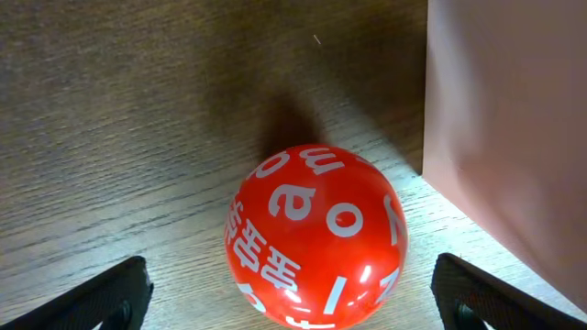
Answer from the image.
Can you tell me which is farther away, the table @ (111, 110) or the red ball @ (316, 233)? Use a full sentence.
Between the table @ (111, 110) and the red ball @ (316, 233), the more distant from the lens is the table.
How far away does the spot at pixel (294, 239) sit from the point where this was shot? Use a full sentence.
The spot at pixel (294, 239) is at a depth of 0.080 m.
What's the depth to the spot at pixel (331, 81)? Use a full sentence.
The distance between the lens and the spot at pixel (331, 81) is 0.123 m.
I want to know how far the spot at pixel (401, 154) is from the camera. Use a full sentence.
The depth of the spot at pixel (401, 154) is 0.140 m.
